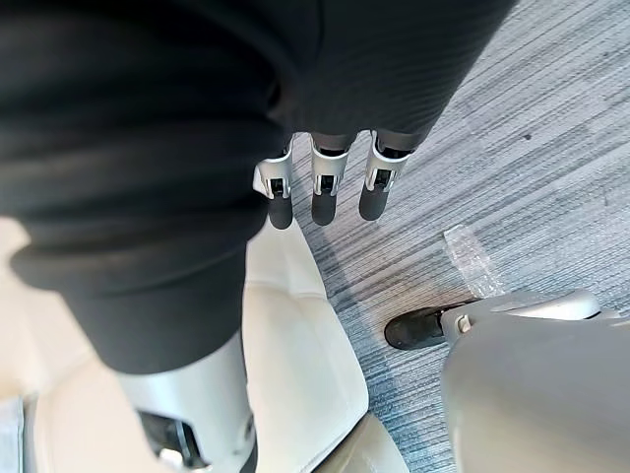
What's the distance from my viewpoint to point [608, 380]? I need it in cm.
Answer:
Approximately 10.3 cm.
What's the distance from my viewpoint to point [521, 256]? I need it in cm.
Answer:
Approximately 50.9 cm.
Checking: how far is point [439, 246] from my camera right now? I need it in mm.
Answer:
Estimated at 563 mm.
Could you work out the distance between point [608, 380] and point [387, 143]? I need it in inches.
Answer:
I get 4.5 in.
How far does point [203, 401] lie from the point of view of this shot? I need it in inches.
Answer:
Close to 2.4 in.
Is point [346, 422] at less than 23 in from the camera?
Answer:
yes
